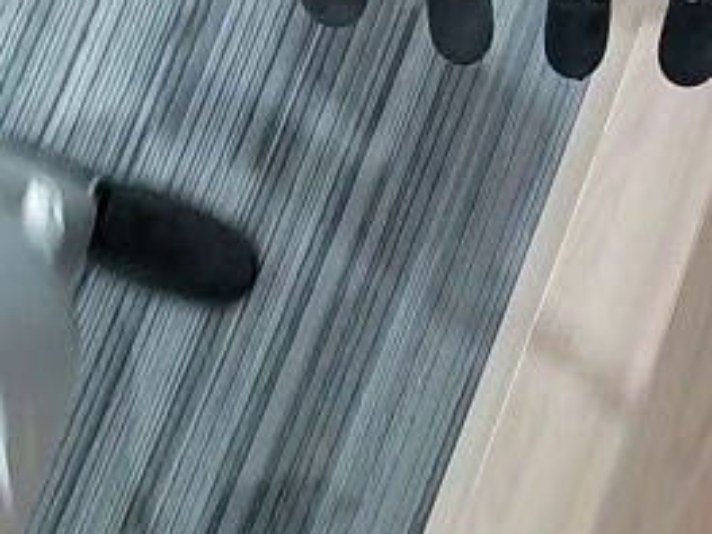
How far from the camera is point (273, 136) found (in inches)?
24.00

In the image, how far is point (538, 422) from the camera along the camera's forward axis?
1.871 ft

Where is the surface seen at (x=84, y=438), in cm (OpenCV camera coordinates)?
(-17.5, 11.3, 60.1)

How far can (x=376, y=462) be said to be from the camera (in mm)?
626

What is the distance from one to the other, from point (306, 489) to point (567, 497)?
18.8 cm

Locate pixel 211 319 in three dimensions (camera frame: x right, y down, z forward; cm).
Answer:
(-9.6, 3.6, 60.8)

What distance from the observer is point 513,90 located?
63.1 centimetres

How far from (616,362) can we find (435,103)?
23.3 centimetres

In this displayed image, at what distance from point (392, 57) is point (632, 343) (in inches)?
10.68

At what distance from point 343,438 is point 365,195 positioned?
0.582ft

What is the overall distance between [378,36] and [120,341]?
27.7cm

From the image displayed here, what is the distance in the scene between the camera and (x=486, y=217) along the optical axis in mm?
631

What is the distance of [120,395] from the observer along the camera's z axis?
0.60 metres

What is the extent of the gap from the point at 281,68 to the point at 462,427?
0.29 meters

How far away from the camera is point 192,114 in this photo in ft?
1.98

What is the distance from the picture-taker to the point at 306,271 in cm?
61.5

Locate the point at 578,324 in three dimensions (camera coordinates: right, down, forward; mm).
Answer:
(155, 41, 572)

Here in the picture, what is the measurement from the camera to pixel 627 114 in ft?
1.87
